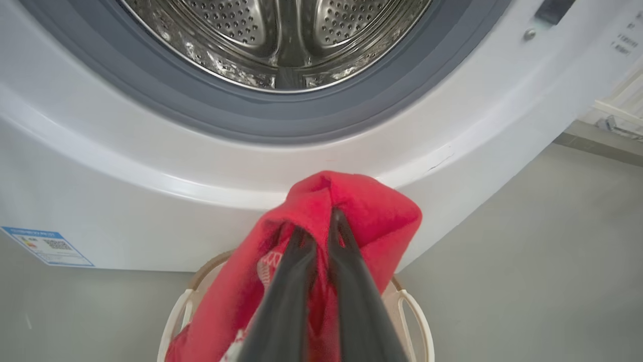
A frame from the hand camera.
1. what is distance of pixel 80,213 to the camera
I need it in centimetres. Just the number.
26.9
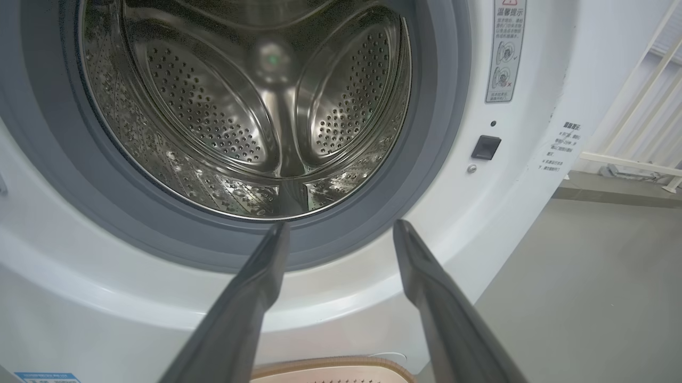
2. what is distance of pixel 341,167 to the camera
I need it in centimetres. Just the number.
61.1
